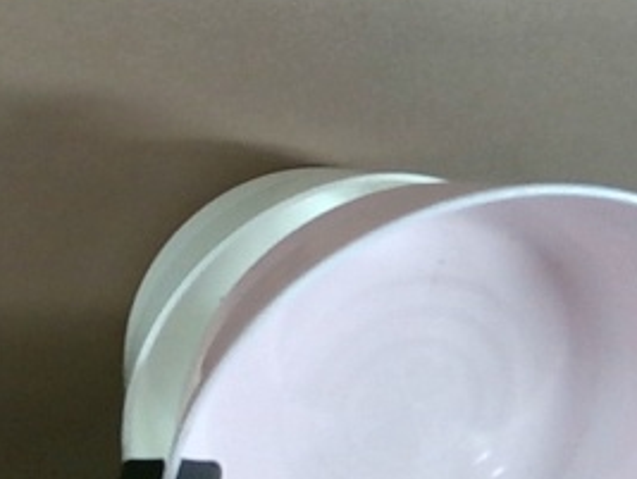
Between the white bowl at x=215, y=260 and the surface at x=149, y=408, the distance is 4 centimetres.
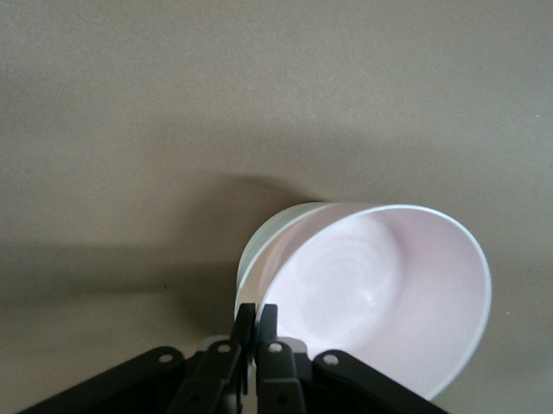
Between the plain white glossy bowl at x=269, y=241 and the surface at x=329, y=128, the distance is 8 centimetres.
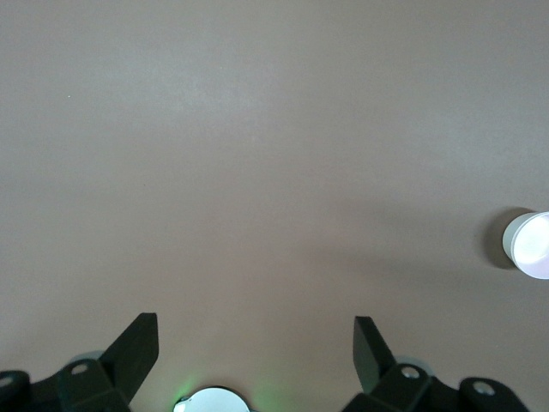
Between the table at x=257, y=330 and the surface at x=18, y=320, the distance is 50 centimetres.
